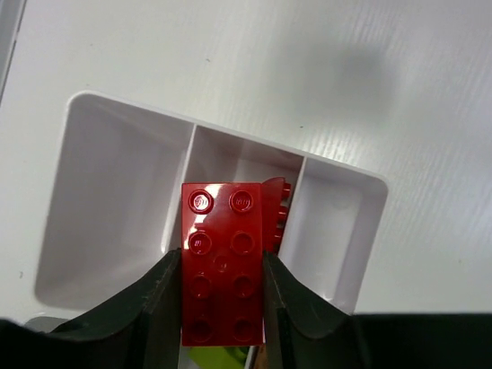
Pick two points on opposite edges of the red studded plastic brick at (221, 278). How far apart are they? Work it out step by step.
Real span ≈ 6.2 cm
Edges: (221, 183), (222, 344)
Span in pixels = √((222 − 221)² + (344 − 183)²) = 161 px
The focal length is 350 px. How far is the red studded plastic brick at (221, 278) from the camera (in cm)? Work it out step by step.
Depth = focal length × real span ÷ span in pixels = 350 × 6.2 ÷ 161 = 13.5 cm
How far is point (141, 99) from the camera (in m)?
0.277
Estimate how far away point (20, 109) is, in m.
0.297
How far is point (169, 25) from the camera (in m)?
0.270
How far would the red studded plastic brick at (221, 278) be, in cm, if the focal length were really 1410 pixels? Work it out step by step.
Depth = focal length × real span ÷ span in pixels = 1410 × 6.2 ÷ 161 = 54.3 cm
